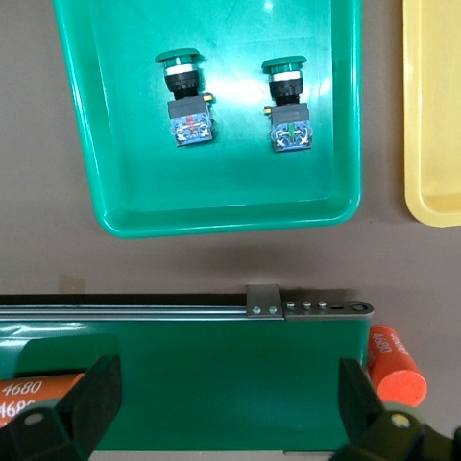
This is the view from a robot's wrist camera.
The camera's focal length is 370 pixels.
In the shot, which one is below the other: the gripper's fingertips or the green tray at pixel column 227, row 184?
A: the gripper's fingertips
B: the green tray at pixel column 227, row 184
A
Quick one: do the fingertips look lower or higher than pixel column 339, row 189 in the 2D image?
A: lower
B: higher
A
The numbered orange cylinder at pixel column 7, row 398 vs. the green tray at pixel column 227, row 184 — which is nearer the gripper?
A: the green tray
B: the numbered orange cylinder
A
